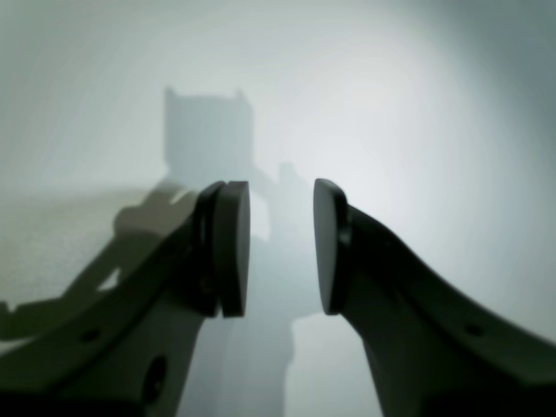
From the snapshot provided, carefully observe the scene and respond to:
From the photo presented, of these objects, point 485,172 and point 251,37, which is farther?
point 485,172

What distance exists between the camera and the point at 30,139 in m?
0.115

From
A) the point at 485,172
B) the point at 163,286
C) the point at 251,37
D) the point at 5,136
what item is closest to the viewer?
the point at 163,286

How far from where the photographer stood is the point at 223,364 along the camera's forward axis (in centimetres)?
14.5

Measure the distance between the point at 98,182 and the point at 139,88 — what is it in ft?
0.139

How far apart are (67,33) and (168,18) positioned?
1.60 inches

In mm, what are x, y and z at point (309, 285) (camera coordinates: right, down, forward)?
(16, 40, 165)

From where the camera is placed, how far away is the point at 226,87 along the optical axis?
0.148 m

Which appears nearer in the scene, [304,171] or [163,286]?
[163,286]

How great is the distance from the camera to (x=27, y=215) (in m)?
0.117

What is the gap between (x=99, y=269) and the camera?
0.414 feet

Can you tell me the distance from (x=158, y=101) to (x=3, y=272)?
8.7 cm

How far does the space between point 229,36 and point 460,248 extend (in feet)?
0.629

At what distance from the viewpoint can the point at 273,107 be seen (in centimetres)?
15.7

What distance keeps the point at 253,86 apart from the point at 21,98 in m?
0.092

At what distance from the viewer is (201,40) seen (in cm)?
14.4

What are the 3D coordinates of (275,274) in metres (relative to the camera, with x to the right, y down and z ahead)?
(-0.001, 0.033, 0.158)

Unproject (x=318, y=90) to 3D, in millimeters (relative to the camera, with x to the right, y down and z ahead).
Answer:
(22, -63, 168)

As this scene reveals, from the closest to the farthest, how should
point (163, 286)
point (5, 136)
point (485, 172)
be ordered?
point (163, 286) → point (5, 136) → point (485, 172)

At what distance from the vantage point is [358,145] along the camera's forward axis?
17.9 cm

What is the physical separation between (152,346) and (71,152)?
3.67 inches

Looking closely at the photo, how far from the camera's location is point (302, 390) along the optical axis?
162 mm

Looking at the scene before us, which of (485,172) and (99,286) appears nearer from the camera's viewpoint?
(99,286)
